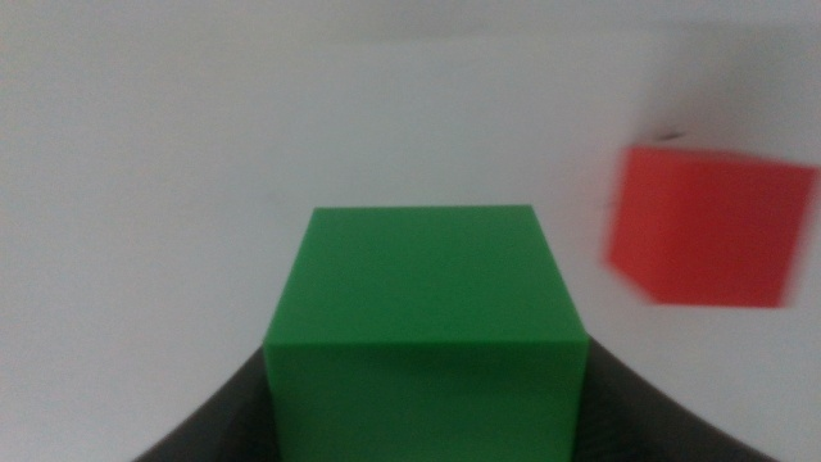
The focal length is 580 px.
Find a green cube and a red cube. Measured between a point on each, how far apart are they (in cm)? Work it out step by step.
Green cube: at (423, 326), depth ≈ 10.5 cm
Red cube: at (708, 227), depth ≈ 17.9 cm
Offset in the image plane ≈ 9.1 cm
Depth offset = 17.9 - 10.5 = 7.4 cm
Straight-line distance = √(offset in the image plane² + depth offset²) = √(9.1² + 7.4²) = 11.7 cm
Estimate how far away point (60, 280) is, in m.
0.239
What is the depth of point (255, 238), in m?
0.238
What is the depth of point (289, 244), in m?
0.239
